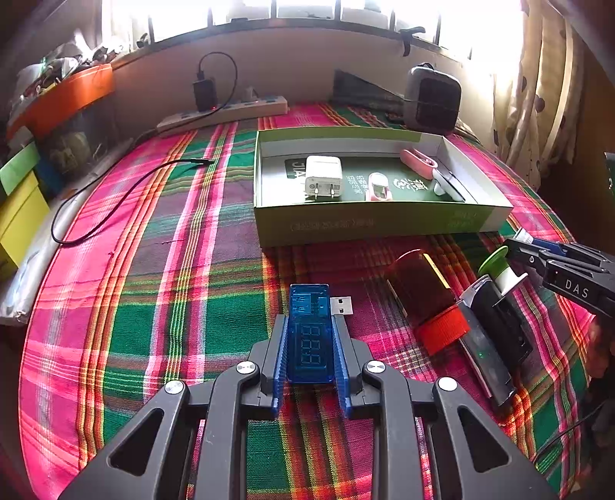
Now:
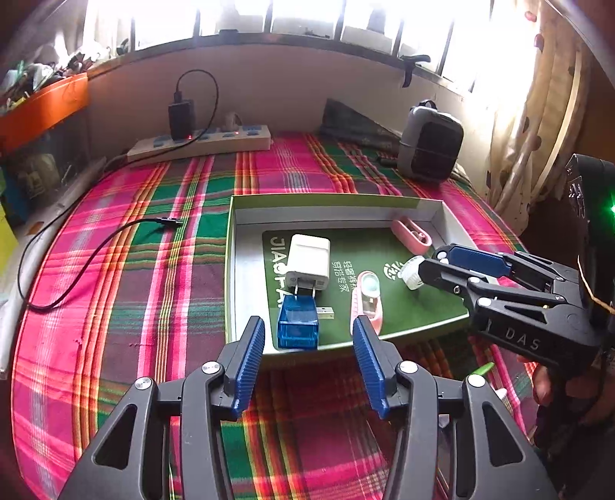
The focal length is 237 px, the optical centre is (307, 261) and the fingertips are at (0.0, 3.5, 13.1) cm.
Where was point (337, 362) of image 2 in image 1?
[355, 239]
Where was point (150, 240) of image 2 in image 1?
[185, 175]
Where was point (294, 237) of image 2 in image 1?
[310, 157]
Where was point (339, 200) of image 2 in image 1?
[350, 133]
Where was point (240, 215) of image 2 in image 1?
[265, 148]
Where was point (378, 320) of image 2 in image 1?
[388, 200]
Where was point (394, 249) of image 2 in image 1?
[404, 173]
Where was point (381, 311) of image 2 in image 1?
[390, 196]
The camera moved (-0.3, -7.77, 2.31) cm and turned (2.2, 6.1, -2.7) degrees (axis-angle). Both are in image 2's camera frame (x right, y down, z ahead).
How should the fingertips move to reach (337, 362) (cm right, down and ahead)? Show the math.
Match in image 1: (355, 239)
Lens distortion: small
With the camera's turn undone = (355, 239) rotated by (-2.2, -6.1, 2.7) degrees = (330, 250)
Disparity in y = 250 - 362 = -112 px
Pixels from centre = 250 - 261 = -11 px
Depth = (focal length × move down - pixels from centre × move ahead) / disparity = (237 × (-7.77) - (-11) × 2.31) / (-112) = (-1841.49 - (-25.41)) / (-112) = -1816.08 / (-112) = 16.2 cm
Right of the camera ≈ 2.2 cm
Down from the camera ≈ 7.4 cm
From the fingertips = (right, down, depth) - fingertips = (2.2, 7.4, 16.2) - (0.0, 3.5, 13.1) = (2.2, 3.9, 3.1) cm
Between the fingers? no
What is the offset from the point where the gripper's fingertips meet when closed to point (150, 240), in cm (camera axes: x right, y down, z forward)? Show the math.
Match in image 1: (185, 175)
Lens distortion: too large to triangulate
Depth by eye ≈ 20.2 cm
Right of the camera ≈ -15.9 cm
Down from the camera ≈ -2.1 cm
From the fingertips = (right, down, depth) - fingertips = (-15.9, -2.1, 20.2) - (0.0, 3.5, 13.1) = (-15.9, -5.6, 7.1) cm
Between the fingers? no
